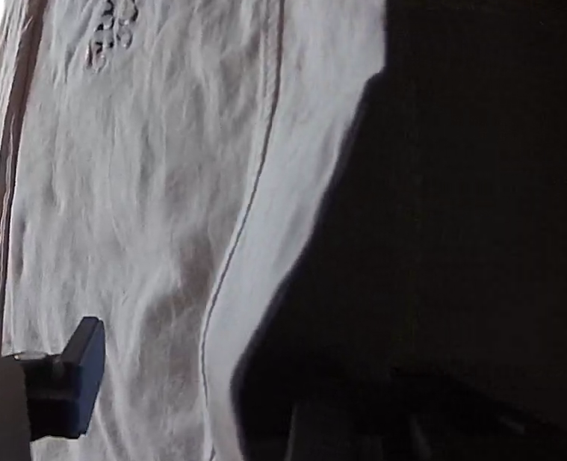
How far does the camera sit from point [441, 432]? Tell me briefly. 7.8 cm from the camera.
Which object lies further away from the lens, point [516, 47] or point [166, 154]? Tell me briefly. The farther one is point [166, 154].
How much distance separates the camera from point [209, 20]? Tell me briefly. Depth: 18.9 cm.
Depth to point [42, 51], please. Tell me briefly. Around 34.0 cm.
